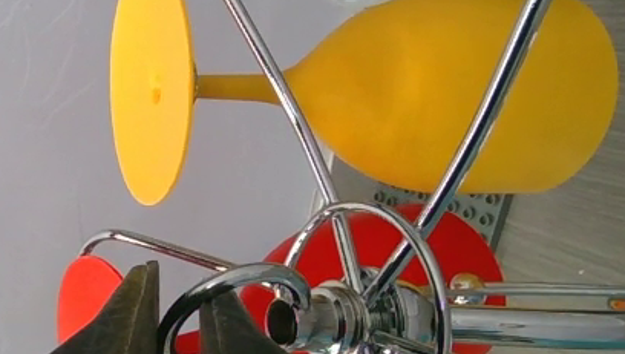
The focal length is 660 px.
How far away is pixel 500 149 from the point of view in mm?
277

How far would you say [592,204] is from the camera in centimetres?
46.9

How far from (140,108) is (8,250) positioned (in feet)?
1.44

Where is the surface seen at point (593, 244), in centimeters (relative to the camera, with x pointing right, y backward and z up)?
(17.9, -46.7, -4.5)

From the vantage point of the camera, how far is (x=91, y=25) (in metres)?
0.58

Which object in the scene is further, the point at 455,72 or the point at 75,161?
the point at 75,161

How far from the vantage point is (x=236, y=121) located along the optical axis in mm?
695

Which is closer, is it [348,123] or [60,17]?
[348,123]

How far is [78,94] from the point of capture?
0.58 metres

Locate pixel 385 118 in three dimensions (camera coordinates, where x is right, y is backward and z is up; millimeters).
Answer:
(26, -258, 21)

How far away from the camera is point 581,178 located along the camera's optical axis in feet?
1.57

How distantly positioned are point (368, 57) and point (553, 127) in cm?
8.1

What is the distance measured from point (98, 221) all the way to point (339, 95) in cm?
44.0

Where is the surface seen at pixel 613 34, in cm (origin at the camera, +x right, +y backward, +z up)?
(18.9, -47.0, 9.1)

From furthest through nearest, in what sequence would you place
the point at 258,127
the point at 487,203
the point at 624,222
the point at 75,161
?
the point at 258,127 → the point at 75,161 → the point at 487,203 → the point at 624,222

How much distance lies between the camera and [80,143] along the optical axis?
598 mm

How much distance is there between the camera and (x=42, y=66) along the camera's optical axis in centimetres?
56.0

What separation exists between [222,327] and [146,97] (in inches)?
4.84

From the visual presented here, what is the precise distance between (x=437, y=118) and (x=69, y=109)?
42.3 cm

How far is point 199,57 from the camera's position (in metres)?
0.65

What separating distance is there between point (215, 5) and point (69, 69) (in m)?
0.16

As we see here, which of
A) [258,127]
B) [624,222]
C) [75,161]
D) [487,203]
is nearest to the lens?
[624,222]

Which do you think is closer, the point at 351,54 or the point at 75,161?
the point at 351,54
